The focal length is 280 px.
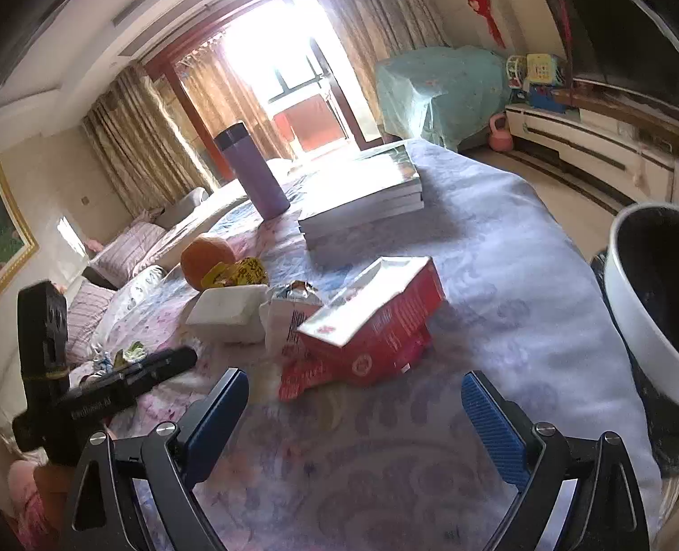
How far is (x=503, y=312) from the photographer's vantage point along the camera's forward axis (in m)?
0.13

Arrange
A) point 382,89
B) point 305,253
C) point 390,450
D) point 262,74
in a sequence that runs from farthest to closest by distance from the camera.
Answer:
point 262,74
point 382,89
point 305,253
point 390,450

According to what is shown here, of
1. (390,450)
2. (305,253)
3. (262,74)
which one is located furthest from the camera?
(262,74)

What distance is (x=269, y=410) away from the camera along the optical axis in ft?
0.53

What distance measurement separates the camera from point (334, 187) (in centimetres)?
34.5

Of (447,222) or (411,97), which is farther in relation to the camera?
(411,97)

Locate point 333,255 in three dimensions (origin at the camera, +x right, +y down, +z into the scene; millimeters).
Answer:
(-6, -20, 271)

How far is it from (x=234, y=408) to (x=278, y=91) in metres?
3.50

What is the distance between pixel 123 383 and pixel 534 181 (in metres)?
1.41

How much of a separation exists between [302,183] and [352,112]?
1951 millimetres

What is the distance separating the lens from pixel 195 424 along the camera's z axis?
69 mm

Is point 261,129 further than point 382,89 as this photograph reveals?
Yes

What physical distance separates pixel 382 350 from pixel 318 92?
339.3 centimetres

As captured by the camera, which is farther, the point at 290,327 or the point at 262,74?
the point at 262,74

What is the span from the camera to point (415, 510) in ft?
0.27

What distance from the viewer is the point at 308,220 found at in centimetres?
30.6

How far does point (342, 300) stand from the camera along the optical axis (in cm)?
15.1

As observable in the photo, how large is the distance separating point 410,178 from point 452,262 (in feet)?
0.40

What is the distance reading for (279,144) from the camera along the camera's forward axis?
2916 mm

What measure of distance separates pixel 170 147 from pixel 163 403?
2.38m

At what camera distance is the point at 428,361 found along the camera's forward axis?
13.7cm

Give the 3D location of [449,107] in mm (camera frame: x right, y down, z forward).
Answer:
(576, -918, 1203)

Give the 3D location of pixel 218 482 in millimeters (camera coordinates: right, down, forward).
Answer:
(-83, 135, 132)
